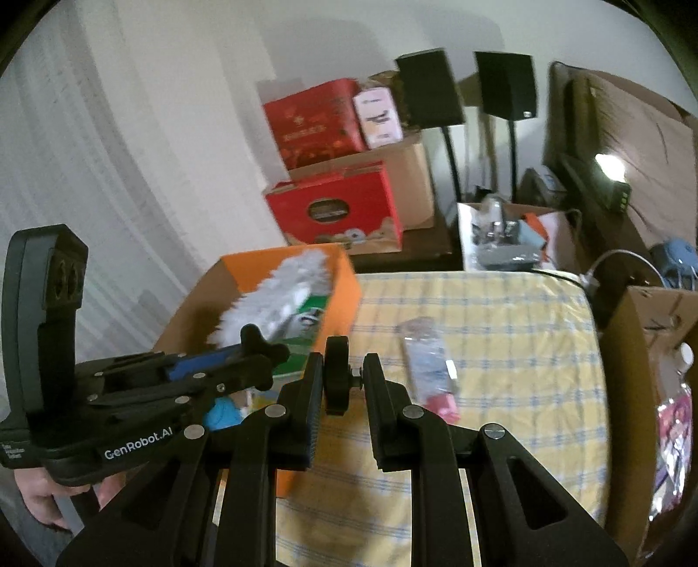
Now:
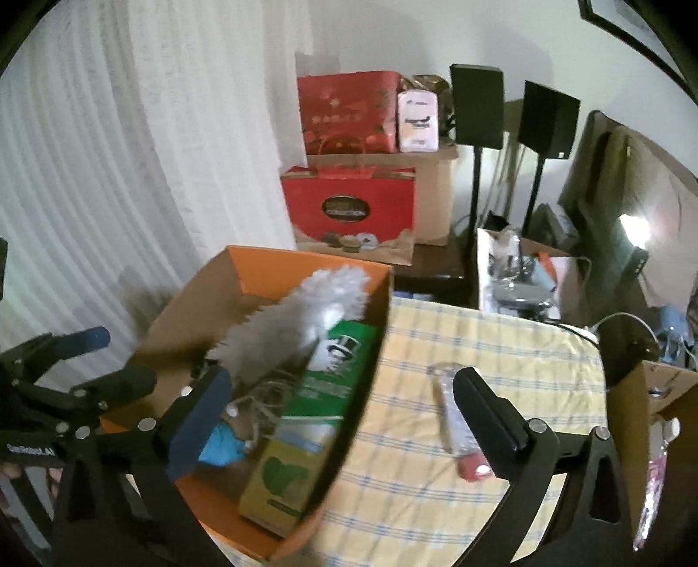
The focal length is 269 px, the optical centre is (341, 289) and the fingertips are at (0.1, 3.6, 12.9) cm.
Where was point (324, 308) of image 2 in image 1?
[293, 287]
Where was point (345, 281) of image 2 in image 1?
[307, 262]
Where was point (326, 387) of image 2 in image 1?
[298, 349]
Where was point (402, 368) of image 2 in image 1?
[372, 331]
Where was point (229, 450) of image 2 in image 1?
[229, 416]
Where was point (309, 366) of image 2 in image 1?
[286, 335]
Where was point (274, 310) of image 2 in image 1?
[253, 296]
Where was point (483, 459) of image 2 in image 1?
[443, 401]
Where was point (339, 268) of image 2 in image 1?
[301, 253]
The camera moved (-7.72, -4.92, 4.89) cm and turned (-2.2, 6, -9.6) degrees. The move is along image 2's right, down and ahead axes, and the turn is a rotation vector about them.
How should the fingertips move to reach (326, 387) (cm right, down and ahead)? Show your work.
Match in image 1: (298, 349)
Lens distortion: small
Corrected for the turn = (298, 349) rotated by (2.2, -6, 9.6) degrees = (260, 329)
Parallax in x = 260 − 326 = -66 px
Pixels from centre = 260 − 341 = -81 px
Depth = (focal length × move right − pixels from centre × move ahead) / parallax = (269 × (-7.72) − (-81) × 4.89) / (-66) = (-2076.68 − (-396.09)) / (-66) = -1680.59 / (-66) = 25.5 cm
Right of the camera ≈ -1.5 cm
Down from the camera ≈ 9.7 cm
From the fingertips = (right, down, depth) − fingertips = (-1.5, 9.7, 25.5) − (0.1, 3.6, 12.9) = (-1.6, 6.1, 12.6) cm
If I closed now, would that point be between the fingertips? no
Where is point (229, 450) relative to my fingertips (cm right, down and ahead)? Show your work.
Match in image 1: (229, 416)
Lens distortion: too large to triangulate
Estimated depth ≈ 23.5 cm
Right of the camera ≈ -12.2 cm
Down from the camera ≈ 17.4 cm
From the fingertips = (right, down, depth) − fingertips = (-12.2, 17.4, 23.5) − (0.1, 3.6, 12.9) = (-12.3, 13.8, 10.6) cm
If I closed now, would that point be between the fingertips? no
